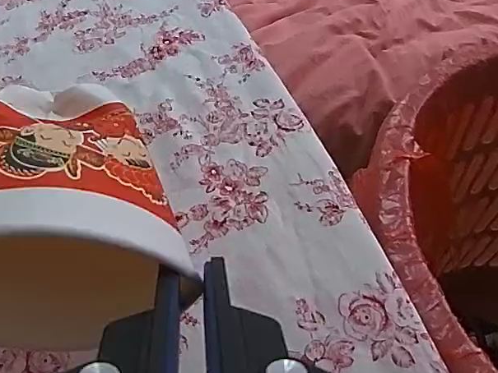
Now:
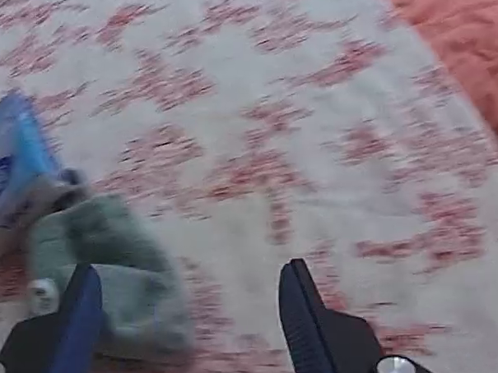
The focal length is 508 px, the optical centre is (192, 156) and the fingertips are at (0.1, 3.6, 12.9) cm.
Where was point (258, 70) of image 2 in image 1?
[74, 69]
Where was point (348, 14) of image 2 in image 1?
[169, 6]
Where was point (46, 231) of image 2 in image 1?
out of view
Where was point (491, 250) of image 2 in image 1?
[273, 216]
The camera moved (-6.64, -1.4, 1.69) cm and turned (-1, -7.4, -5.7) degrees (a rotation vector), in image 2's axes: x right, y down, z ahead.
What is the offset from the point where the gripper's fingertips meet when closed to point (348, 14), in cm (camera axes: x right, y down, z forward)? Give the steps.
In image 1: (169, 6)
Lens distortion: too large to triangulate
Depth by eye ≈ 32.8 cm
Right of the camera ≈ 10.8 cm
Down from the camera ≈ -9.8 cm
From the fingertips = (right, down, depth) − fingertips = (10.8, -9.8, 32.8) − (0.1, 3.6, 12.9) = (10.7, -13.4, 19.9) cm
Would the fingertips close on that exact spot? no
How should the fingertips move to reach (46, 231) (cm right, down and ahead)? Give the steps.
In image 1: out of view, so can't triangulate
Depth by eye ≈ 18.8 cm
Right of the camera ≈ -5.6 cm
Down from the camera ≈ 2.9 cm
From the fingertips = (right, down, depth) − fingertips = (-5.6, 2.9, 18.8) − (0.1, 3.6, 12.9) = (-5.7, -0.7, 5.9) cm
Would the fingertips close on that exact spot? no
